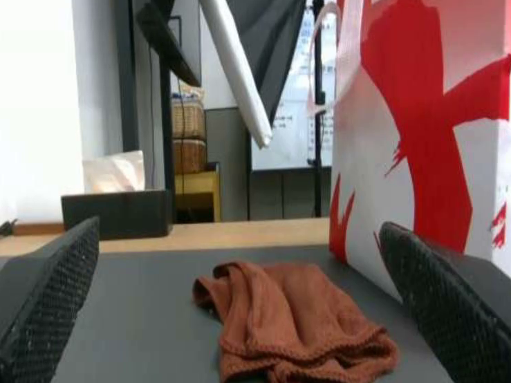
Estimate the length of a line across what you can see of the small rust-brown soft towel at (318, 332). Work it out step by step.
Physical size ≈ 12.0 cm
Opposite edges: (223, 330), (387, 335)
Size in the image = √((387 - 223)² + (335 - 330)²) = 164 px
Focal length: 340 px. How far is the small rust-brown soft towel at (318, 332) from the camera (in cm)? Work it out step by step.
Distance from the camera = focal length · physical size / size in the image = 340 · 12.0 / 164 = 24.9 cm
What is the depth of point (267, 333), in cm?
24.8
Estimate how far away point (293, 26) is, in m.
1.030
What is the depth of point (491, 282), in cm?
8.4
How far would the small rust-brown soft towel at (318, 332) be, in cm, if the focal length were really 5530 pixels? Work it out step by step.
Distance from the camera = focal length · physical size / size in the image = 5530 · 12.0 / 164 = 404.6 cm
